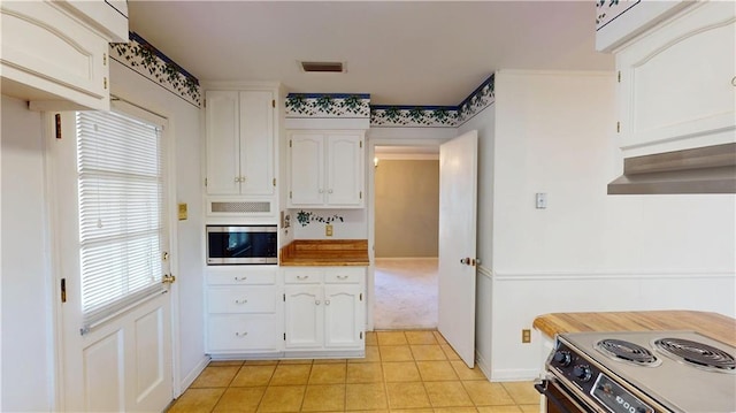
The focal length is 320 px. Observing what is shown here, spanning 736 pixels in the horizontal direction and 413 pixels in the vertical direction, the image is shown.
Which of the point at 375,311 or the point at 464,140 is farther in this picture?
the point at 375,311

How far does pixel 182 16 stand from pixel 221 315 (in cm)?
222

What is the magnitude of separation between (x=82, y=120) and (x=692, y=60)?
7.97 ft

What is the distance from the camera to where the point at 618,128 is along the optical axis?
1298 mm

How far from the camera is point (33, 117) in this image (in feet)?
4.08

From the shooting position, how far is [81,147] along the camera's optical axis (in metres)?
1.51

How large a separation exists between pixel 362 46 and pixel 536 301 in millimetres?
2265

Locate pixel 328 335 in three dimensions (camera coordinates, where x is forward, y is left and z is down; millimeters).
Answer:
(2836, 351, 1139)

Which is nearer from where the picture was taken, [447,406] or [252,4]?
[252,4]

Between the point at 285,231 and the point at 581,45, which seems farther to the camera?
the point at 285,231

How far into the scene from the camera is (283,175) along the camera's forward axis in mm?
2965

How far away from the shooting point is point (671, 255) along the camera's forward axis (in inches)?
98.3

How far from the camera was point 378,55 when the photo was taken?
2148mm

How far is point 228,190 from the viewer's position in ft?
8.95

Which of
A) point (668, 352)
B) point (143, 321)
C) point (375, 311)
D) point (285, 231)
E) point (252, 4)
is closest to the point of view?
point (668, 352)

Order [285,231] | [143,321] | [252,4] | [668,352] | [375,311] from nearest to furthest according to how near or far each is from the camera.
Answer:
[668,352] < [252,4] < [143,321] < [285,231] < [375,311]

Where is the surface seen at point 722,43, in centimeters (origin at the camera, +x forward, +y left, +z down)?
(94, -104, -48)

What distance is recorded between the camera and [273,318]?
278cm

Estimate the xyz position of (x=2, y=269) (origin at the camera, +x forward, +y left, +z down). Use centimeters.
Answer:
(114, 130, 23)

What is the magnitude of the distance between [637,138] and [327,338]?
8.41ft

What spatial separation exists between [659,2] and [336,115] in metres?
2.39

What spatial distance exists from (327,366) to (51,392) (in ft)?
5.98

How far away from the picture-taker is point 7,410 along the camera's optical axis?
1151mm
